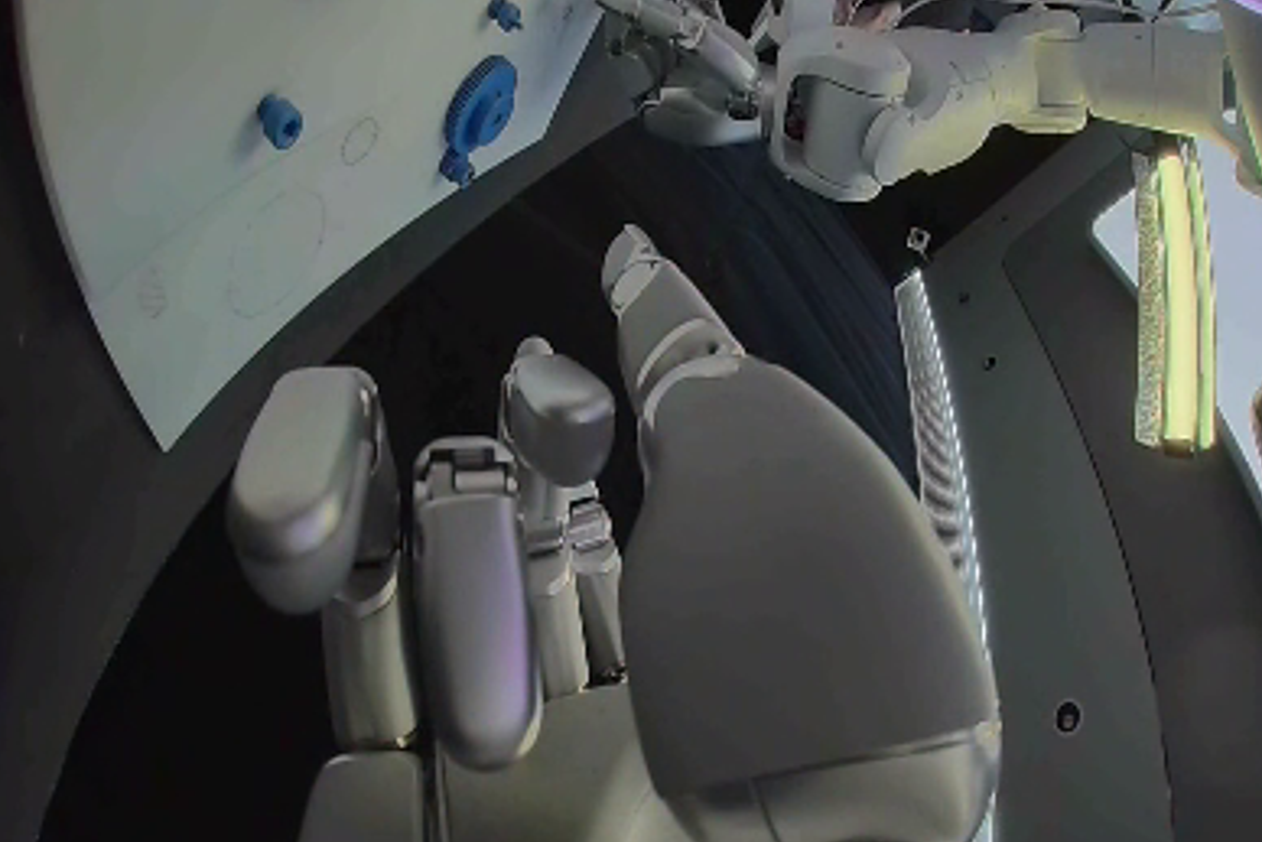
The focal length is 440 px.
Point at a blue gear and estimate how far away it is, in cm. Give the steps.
Location: (489, 99)
Opposite edges: (441, 170), (510, 64)
Size in the image = √((510 − 441)² + (170 − 64)²) = 126 px
Real size ≈ 7.5 cm
Distance from the camera = focal length × real size ÷ size in the image = 440 × 7.5 ÷ 126 = 26.2 cm
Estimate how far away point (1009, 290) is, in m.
2.176
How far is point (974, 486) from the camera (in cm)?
180.1
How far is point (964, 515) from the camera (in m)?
1.771
